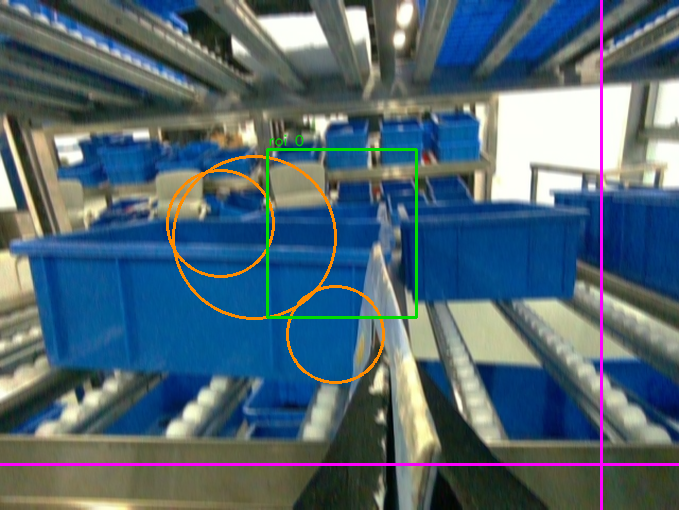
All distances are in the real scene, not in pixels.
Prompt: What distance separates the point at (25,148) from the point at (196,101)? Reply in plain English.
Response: It's about 18.3 inches.

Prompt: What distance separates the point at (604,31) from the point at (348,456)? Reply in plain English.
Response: The distance is about 38.5 inches.

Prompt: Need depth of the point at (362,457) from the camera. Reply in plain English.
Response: It's 2.6 inches away.

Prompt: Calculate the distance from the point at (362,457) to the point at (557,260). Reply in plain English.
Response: About 33.1 inches.

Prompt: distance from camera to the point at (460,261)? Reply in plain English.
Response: About 32.5 inches.

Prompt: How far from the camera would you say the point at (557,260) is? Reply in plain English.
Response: The camera is 31.9 inches from the point at (557,260).

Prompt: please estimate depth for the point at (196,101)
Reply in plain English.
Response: About 45.4 inches.

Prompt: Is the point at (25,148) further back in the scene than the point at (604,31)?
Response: Yes.

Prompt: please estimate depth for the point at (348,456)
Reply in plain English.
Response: Estimated at 2.6 inches.

